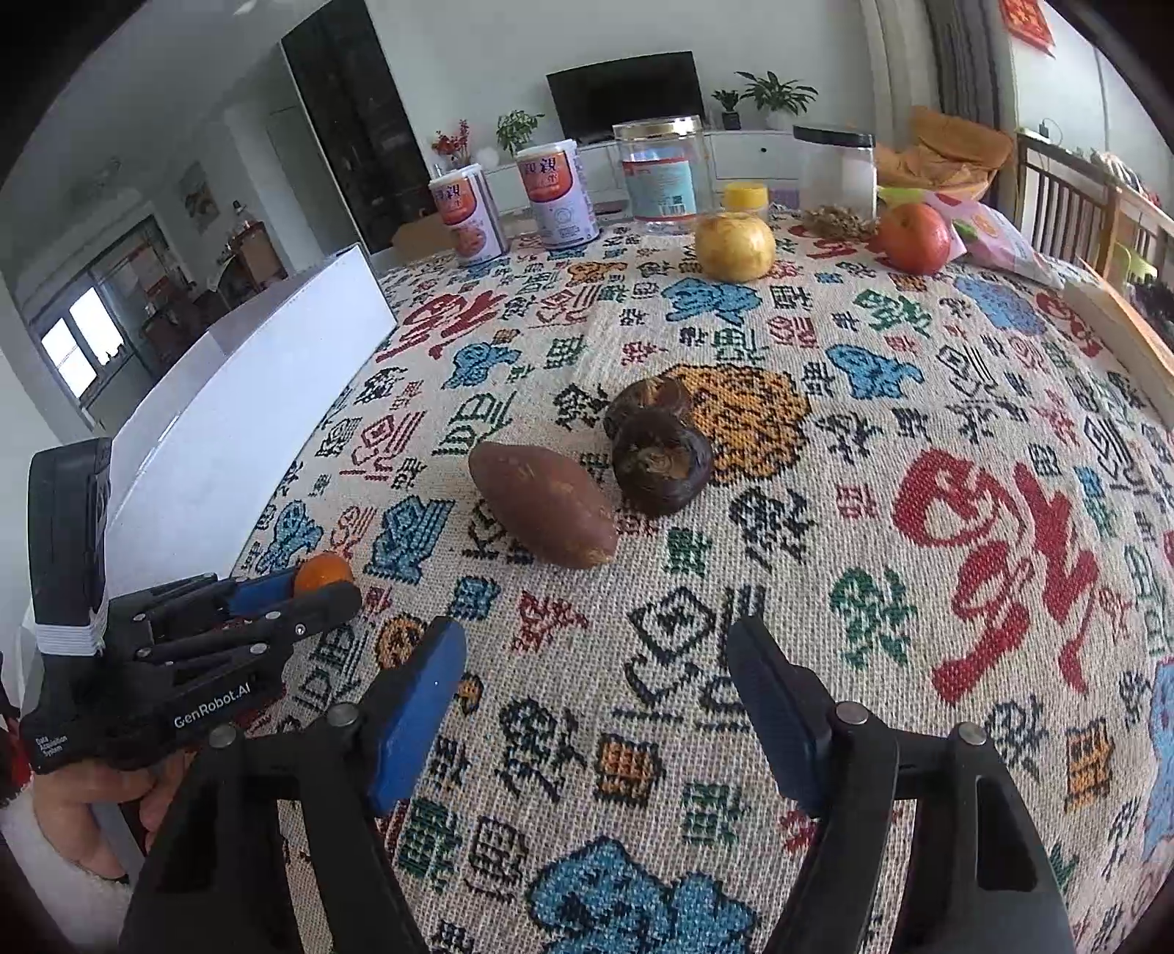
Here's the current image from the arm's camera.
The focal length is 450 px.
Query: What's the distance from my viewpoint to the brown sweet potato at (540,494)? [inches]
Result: 6.5 in
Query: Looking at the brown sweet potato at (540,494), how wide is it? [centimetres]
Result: 3.7 cm
